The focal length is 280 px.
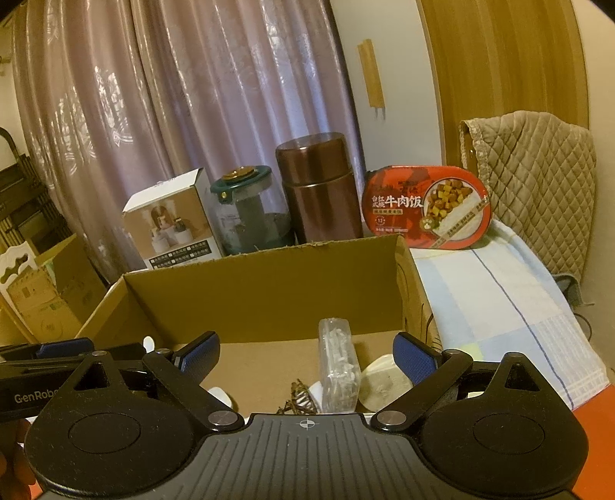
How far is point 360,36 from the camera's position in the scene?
675 millimetres

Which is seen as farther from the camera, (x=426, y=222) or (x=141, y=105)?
(x=141, y=105)

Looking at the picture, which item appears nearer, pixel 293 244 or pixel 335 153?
pixel 335 153

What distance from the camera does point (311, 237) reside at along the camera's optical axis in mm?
456

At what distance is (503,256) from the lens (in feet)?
1.20

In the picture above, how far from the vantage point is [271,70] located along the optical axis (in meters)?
1.01

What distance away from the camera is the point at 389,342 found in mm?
307

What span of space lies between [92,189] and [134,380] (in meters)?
1.70

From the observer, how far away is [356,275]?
27.6 centimetres

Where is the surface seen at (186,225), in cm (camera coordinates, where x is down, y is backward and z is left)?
(-6.2, -41.0, 18.2)

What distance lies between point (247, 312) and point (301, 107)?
107.0 centimetres

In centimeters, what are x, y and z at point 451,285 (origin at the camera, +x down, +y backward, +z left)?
(2.5, -35.6, -19.8)

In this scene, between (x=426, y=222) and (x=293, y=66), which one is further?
(x=293, y=66)

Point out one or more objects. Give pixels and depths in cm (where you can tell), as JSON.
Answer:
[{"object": "clear toothpick box", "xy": [338, 369]}, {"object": "pale round disc", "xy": [381, 385], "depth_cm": 23.1}, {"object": "checked cloth", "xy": [500, 308], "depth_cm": 29.8}, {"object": "quilted chair cover", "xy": [538, 185], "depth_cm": 42.4}]

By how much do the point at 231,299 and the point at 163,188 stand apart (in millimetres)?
236

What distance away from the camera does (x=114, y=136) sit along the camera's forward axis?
1.10 meters

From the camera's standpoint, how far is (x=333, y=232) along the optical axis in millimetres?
442

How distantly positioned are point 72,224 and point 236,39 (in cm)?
144.3
